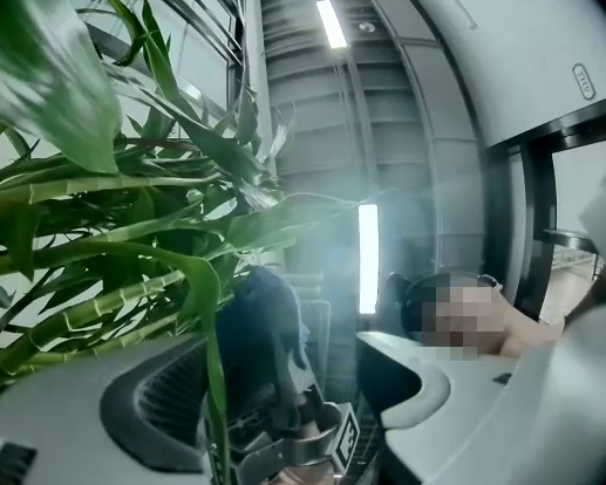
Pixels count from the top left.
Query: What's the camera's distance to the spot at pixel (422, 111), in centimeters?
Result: 162.9 cm
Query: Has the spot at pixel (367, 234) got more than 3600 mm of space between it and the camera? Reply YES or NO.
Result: NO
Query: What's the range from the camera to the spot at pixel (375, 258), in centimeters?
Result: 195.0 cm
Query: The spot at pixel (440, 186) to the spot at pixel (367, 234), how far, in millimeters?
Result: 978 mm
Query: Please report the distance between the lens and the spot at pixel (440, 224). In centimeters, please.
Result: 169.7 cm
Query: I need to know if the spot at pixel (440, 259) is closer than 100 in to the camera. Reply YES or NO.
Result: YES
